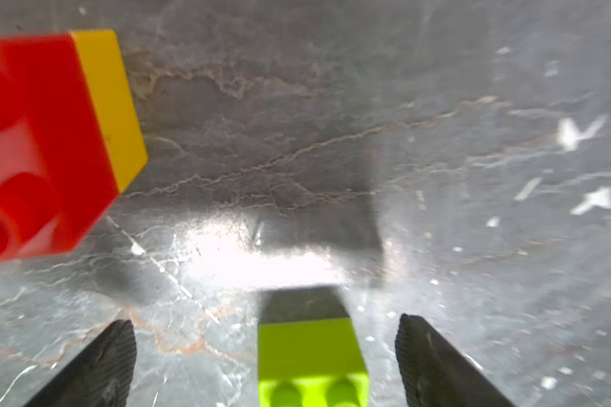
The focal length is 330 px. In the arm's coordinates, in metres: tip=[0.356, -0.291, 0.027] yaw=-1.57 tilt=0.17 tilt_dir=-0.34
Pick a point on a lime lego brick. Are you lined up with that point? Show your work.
Lime lego brick: pixel (310, 382)
Going straight down, the gripper lands at: (265, 310)
Gap right in the picture: about 0.012 m
Gap up in the picture: about -0.007 m
Picture right, in the arm's axes = (cos(yaw), sin(yaw)) = (cos(-1.57), sin(-1.57)) = (0.001, -1.000)
Picture up, in the arm's axes = (-sin(yaw), cos(yaw)) = (1.000, 0.001)
Move = gap right * picture right + gap up * picture up = 0.012 * (0.001, -1.000) + (-0.007) * (1.000, 0.001) = (-0.007, -0.012) m
Target = tip + move = (0.356, -0.291) + (-0.007, -0.012) = (0.349, -0.303) m
Distance to move = sqrt((-0.007)^2 + (-0.012)^2) = 0.014 m
Lined up (within 0.02 m)? 0.014 < 0.02, so yes
